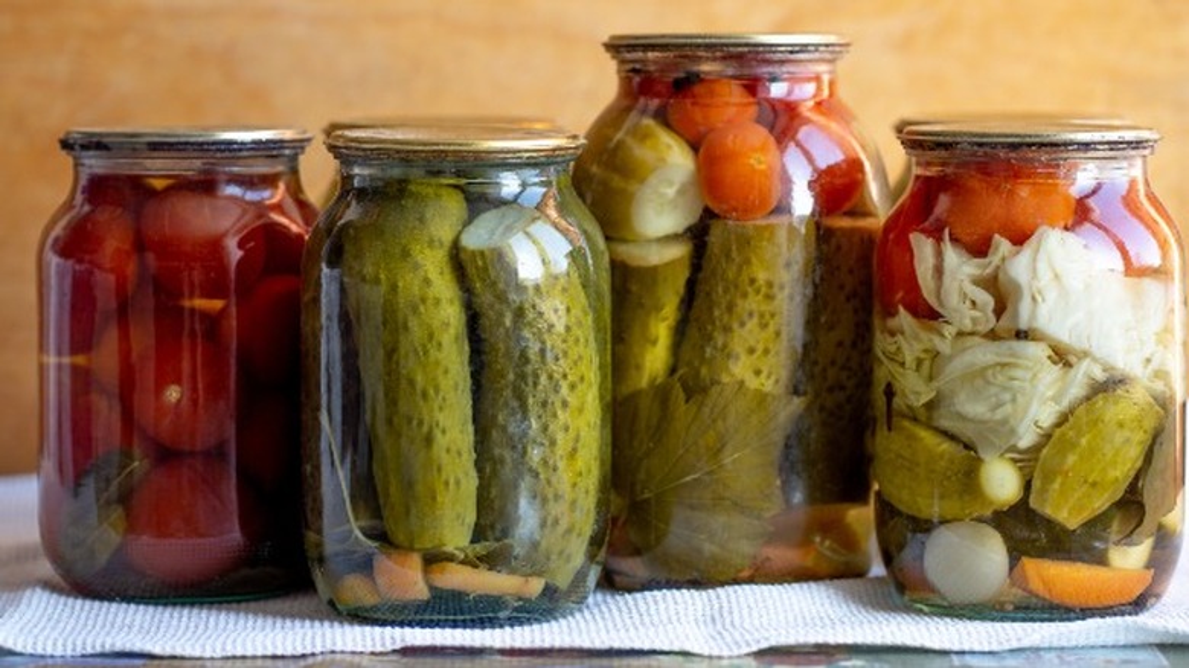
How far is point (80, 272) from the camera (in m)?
1.076
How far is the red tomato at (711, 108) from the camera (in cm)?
108.7
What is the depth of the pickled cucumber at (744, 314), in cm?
108.5
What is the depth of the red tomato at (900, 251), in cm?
106.4
